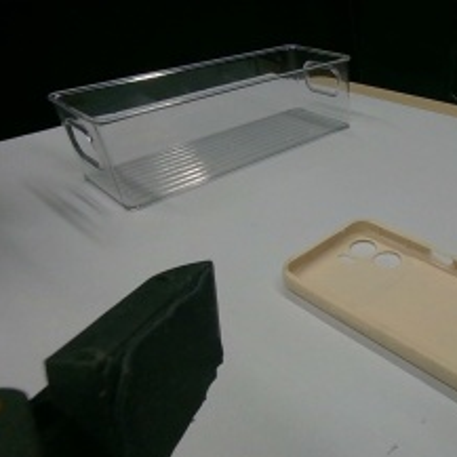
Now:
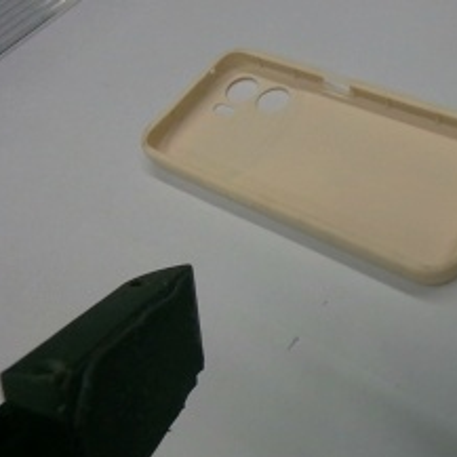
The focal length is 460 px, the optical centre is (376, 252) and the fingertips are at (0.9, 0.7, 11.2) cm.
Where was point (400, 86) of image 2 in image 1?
out of view
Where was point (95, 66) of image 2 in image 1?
[249, 211]
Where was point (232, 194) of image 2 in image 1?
[353, 320]
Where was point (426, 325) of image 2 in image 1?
out of view
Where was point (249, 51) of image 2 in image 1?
[374, 222]
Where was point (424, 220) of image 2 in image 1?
out of view
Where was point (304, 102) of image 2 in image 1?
[412, 265]
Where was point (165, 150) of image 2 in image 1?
[299, 278]
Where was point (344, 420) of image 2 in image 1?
out of view
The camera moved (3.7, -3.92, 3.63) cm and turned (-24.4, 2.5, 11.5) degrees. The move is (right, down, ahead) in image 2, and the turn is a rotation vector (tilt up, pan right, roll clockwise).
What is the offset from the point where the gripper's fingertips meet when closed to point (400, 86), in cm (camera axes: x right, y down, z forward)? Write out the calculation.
In image 1: out of view, so can't triangulate
Estimated depth ≈ 23.3 cm
Right of the camera = (x - centre x) × depth / focal length = (400 - 376) × 23.3 / 460 = 1.2 cm
Down from the camera = (y - centre y) × depth / focal length = (86 - 252) × 23.3 / 460 = -8.4 cm
Offset = (right, down, depth) - fingertips = (1.2, -8.4, 23.3) - (0.9, 0.7, 11.2) = (0.3, -9.1, 12.1) cm
Between the fingers? no
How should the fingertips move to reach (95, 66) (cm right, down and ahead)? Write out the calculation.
In image 1: (249, 211)
Lens distortion: small
With the camera's turn undone = (249, 211) rotated by (24.4, -2.5, -11.5) degrees = (181, 26)
Parallax in x = 181 - 95 = 86 px
Pixels from centre = 181 - 376 = -195 px
Depth = (focal length × move right - pixels from centre × move ahead) / parallax = (460 × 3.7 - (-195) × 3.63) / 86 = (1702 - (-707.85)) / 86 = 2409.85 / 86 = 28.0 cm
Right of the camera ≈ -17.3 cm
Down from the camera ≈ -11.5 cm
Offset = (right, down, depth) - fingertips = (-17.3, -11.5, 28.0) - (0.9, 0.7, 11.2) = (-18.2, -12.2, 16.8) cm
Between the fingers? no
